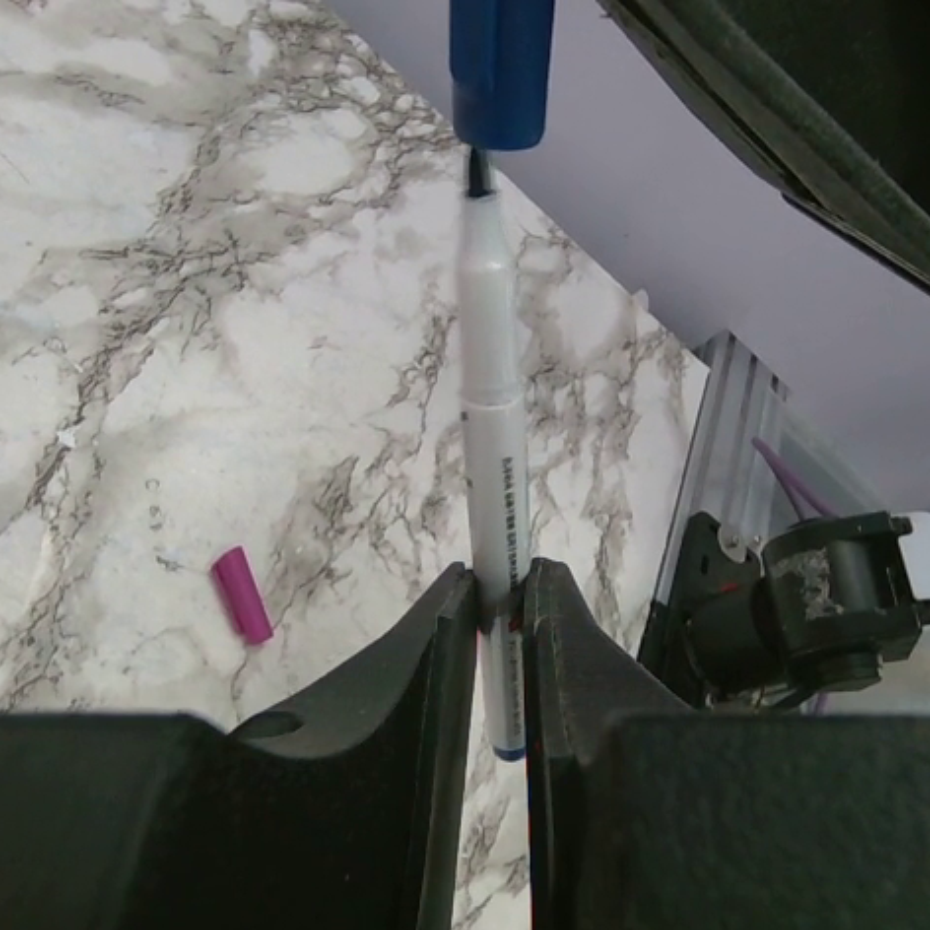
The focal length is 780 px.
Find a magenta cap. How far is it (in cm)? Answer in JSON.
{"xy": [231, 572], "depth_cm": 32.6}
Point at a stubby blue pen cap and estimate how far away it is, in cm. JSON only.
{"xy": [499, 38], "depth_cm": 8.1}
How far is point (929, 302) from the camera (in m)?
0.61
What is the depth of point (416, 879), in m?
0.07
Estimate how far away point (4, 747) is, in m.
0.03
